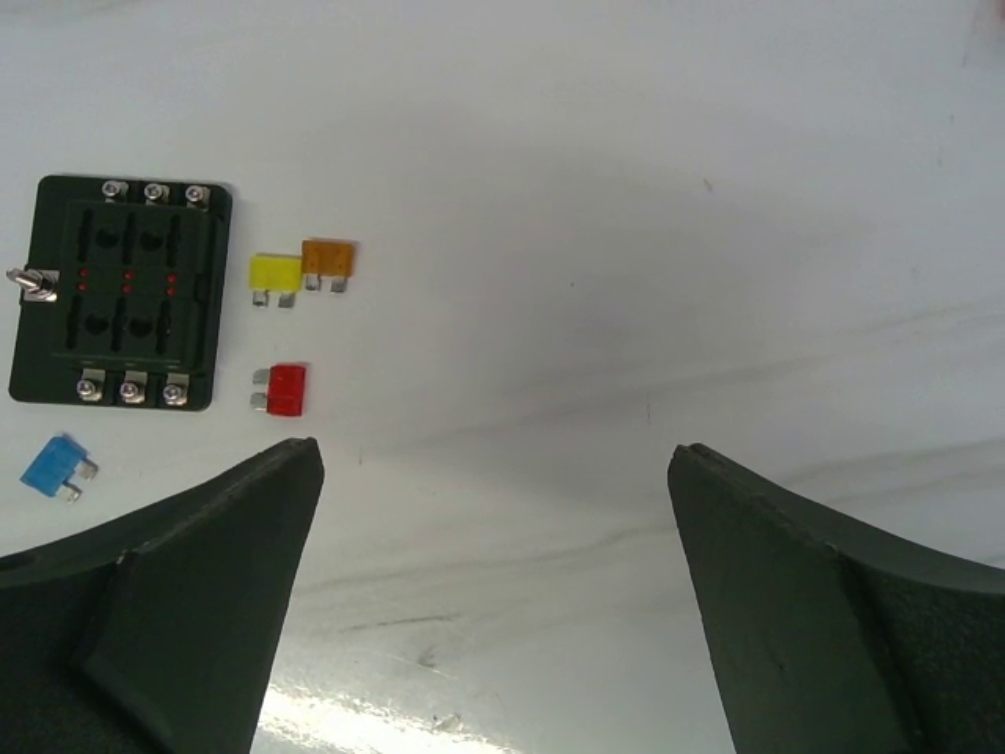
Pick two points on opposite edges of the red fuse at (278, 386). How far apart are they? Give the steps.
Actual span ≈ 1.8 cm
Edges: (278, 365), (278, 415)
Span in pixels = 415 − 365 = 50 px
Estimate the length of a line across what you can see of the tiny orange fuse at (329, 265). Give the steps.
Actual span ≈ 1.9 cm
Edges: (304, 264), (354, 267)
Span in pixels = √((354 − 304)² + (267 − 264)²) = 50 px
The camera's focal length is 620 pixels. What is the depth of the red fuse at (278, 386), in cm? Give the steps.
Depth = focal length × actual span / span in pixels = 620 × 1.8 / 50 = 22.3 cm
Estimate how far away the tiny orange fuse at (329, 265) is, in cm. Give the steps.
Depth = focal length × actual span / span in pixels = 620 × 1.9 / 50 = 23.6 cm
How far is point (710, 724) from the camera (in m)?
0.223
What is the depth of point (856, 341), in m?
0.240
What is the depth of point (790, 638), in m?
0.090
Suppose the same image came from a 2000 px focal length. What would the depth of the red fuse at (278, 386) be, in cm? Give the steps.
Depth = focal length × actual span / span in pixels = 2000 × 1.8 / 50 = 72.0 cm
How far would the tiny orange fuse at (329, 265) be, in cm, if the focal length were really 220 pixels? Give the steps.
Depth = focal length × actual span / span in pixels = 220 × 1.9 / 50 = 8.4 cm
